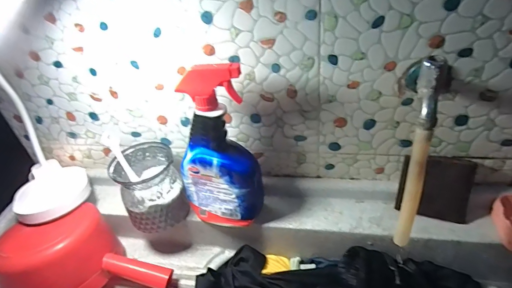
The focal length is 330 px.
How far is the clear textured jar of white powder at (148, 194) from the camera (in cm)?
56.5
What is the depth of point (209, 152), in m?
0.476
